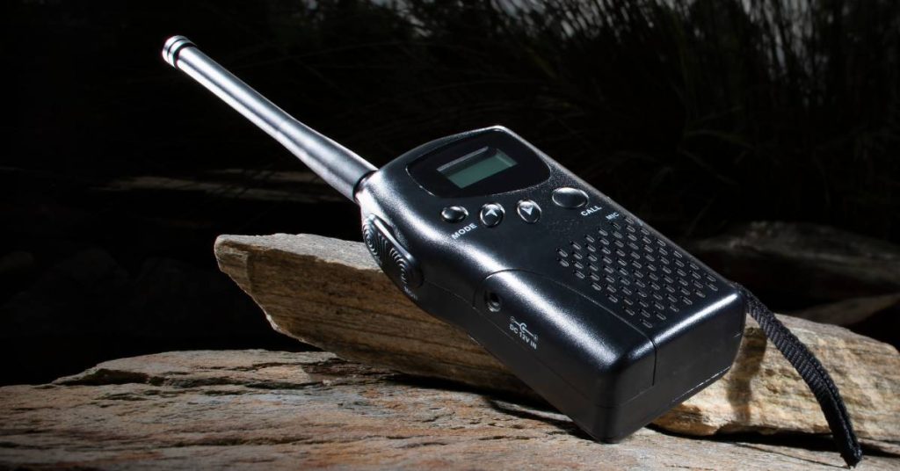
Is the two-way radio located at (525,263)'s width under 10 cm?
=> Yes.
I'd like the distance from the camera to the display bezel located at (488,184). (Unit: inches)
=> 17.7 in.
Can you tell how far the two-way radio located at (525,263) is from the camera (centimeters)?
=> 41.7 cm.
